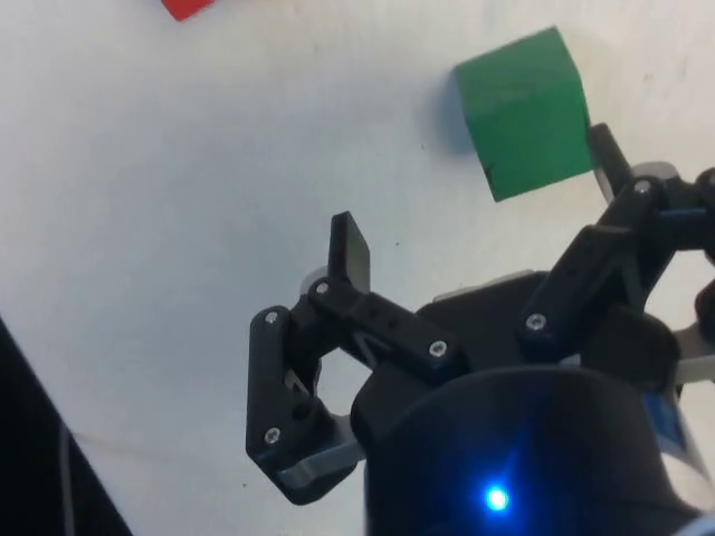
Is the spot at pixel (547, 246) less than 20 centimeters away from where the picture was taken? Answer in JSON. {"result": false}
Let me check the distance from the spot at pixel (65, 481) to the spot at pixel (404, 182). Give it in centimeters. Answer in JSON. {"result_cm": 40.3}
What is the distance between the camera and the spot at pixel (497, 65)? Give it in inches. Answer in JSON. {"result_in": 12.2}
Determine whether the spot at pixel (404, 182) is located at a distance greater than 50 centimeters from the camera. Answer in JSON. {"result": false}
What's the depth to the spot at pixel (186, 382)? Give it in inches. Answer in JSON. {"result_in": 19.2}
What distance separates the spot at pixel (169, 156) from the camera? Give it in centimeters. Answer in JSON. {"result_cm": 36.2}
